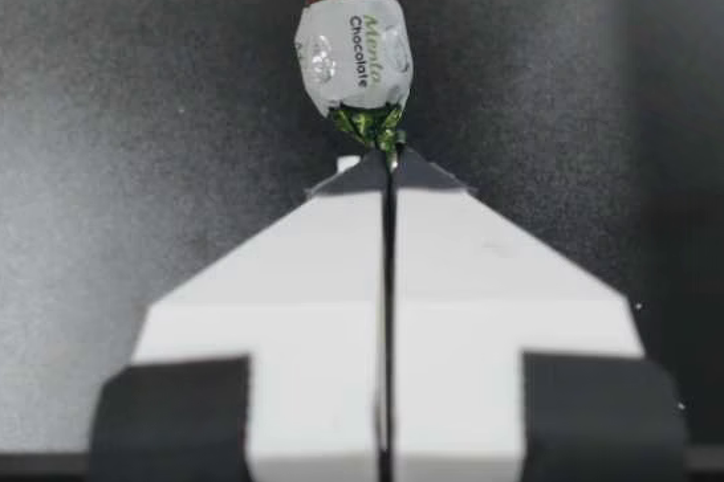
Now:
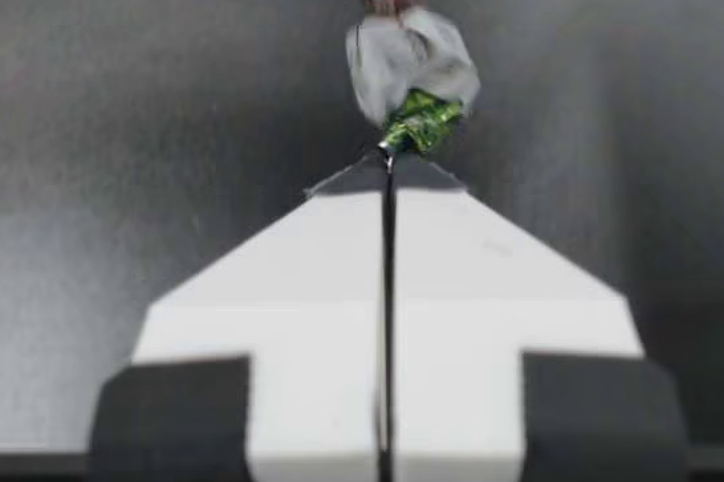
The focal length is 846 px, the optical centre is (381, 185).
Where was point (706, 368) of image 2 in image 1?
[708, 262]
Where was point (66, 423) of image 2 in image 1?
[60, 319]
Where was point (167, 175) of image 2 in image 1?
[150, 61]
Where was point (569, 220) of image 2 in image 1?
[573, 108]
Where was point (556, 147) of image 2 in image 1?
[562, 29]
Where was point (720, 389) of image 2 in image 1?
[721, 283]
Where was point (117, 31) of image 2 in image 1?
out of view
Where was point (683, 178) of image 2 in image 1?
[695, 62]
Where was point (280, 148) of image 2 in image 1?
[269, 32]
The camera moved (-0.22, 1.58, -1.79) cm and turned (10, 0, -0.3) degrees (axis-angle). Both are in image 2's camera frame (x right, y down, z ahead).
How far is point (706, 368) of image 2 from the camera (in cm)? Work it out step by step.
Match in image 1: (708, 262)
Lens distortion: small
With the camera's turn undone = (708, 262) rotated by (-10, 0, 0.3) degrees = (718, 417)
Disparity in y = 417 - 368 = 49 px
Pixels from centre = 417 - 185 = 232 px
Depth = (focal length * move down - pixels from centre * move ahead) / disparity = (846 * 1.58 - 232 * (-1.79)) / 49 = (1336.68 - (-415.28)) / 49 = 1751.96 / 49 = 35.8 cm
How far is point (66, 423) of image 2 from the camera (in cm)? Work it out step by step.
Match in image 1: (60, 319)
Lens distortion: small
With the camera's turn undone = (60, 319) rotated by (-10, 0, 0.3) degrees = (45, 475)
Disparity in y = 475 - 423 = 52 px
Pixels from centre = 475 - 185 = 290 px
Depth = (focal length * move down - pixels from centre * move ahead) / disparity = (846 * 1.58 - 290 * (-1.79)) / 52 = (1336.68 - (-519.1)) / 52 = 1855.78 / 52 = 35.7 cm
